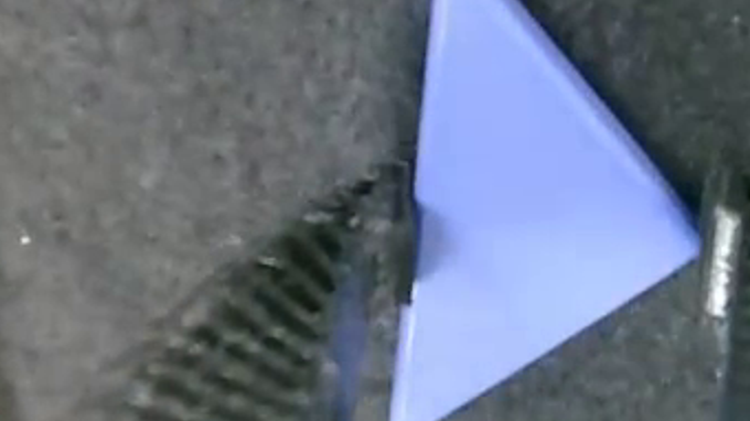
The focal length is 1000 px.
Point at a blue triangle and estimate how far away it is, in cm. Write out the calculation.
Location: (552, 221)
Opposite edges: (416, 183), (683, 210)
Size in pixels = √((683 - 416)² + (210 - 183)²) = 268 px
Real size ≈ 3.0 cm
Distance from the camera = focal length · real size / size in pixels = 1000 · 3.0 / 268 = 11.2 cm
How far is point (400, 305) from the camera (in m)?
0.12
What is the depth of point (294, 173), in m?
0.12
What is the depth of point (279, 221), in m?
0.12
